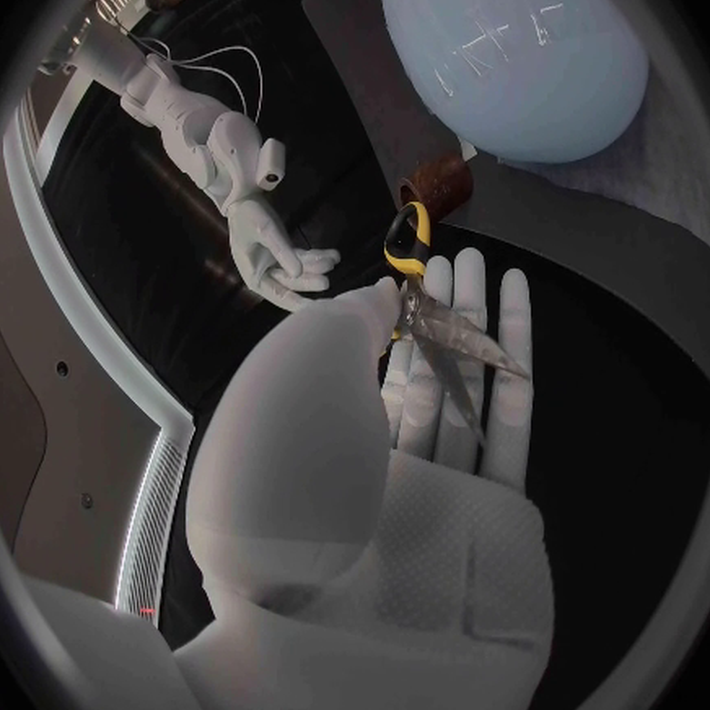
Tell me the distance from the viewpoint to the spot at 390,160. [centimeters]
45.3 cm

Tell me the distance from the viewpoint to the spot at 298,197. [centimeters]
93.1 cm

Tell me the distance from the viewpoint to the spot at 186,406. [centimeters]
128.0 cm

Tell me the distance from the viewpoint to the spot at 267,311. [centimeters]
121.2 cm

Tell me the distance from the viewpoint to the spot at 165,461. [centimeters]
103.3 cm

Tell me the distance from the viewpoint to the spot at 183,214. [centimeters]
84.0 cm

